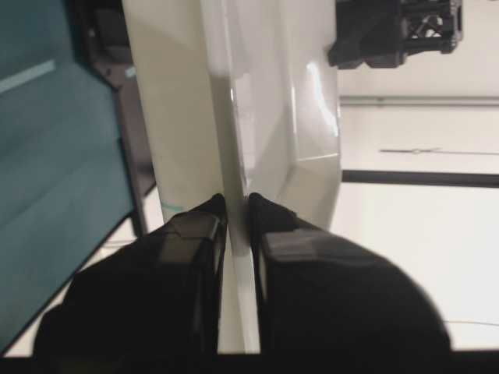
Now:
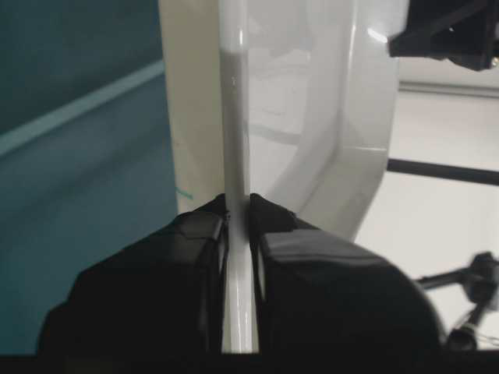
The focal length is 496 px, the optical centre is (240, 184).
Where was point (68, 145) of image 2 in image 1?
out of view
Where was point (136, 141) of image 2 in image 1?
out of view
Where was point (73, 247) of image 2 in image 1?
out of view
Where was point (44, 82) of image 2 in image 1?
out of view
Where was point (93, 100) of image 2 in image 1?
out of view
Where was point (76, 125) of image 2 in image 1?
out of view
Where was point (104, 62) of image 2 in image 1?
out of view
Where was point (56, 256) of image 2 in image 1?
out of view
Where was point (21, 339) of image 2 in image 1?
out of view
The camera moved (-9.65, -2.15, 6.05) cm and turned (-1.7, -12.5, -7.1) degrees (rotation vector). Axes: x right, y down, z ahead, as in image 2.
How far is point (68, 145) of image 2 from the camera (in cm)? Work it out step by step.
In image 1: out of view, so can't triangulate
Depth ≈ 39.7 cm
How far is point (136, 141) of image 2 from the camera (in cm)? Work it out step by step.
In image 1: out of view, so can't triangulate
Depth ≈ 46.6 cm
